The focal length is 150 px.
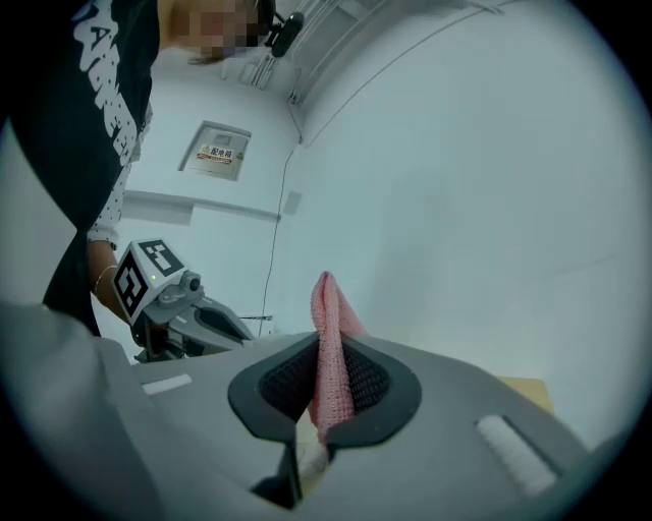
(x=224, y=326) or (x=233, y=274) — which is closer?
(x=224, y=326)

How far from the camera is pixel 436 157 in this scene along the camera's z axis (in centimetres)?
37.6

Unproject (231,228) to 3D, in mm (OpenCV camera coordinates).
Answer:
(-697, -203, 1011)

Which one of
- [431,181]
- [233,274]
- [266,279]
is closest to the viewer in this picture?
[431,181]

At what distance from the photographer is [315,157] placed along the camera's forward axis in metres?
1.040

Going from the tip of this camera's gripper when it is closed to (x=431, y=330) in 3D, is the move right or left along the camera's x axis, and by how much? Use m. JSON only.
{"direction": "right", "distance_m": 0.302}

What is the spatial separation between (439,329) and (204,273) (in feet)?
4.182

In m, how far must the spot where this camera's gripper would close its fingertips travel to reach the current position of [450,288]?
0.405

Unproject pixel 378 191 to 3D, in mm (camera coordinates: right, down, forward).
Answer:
(204, -257, 569)

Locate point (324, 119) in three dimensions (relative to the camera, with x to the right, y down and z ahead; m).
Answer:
(-0.021, -1.106, 0.999)

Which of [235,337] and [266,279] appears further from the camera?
[266,279]

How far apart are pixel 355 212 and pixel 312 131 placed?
1.081 m

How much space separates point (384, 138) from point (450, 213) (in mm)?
447

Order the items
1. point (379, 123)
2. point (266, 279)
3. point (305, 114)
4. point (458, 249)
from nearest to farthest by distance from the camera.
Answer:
point (458, 249) < point (379, 123) < point (266, 279) < point (305, 114)

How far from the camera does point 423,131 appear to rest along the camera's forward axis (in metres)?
0.404

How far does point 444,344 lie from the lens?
0.321 m

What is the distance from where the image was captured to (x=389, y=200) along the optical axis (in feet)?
1.716

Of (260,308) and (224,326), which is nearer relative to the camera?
(224,326)

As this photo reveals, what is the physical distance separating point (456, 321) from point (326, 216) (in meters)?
0.737

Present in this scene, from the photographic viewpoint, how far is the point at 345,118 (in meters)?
0.778

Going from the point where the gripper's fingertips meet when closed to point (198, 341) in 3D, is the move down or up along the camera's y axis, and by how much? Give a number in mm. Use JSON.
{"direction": "down", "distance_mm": 35}

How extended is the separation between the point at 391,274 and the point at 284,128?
1697 millimetres

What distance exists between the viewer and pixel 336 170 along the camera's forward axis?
31.83 inches

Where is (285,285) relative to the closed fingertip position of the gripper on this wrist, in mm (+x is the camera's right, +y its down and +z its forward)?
(-314, 175, 1054)

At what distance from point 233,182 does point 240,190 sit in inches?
3.46

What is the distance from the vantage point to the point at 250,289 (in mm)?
1055

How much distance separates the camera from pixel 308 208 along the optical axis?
101.7 cm
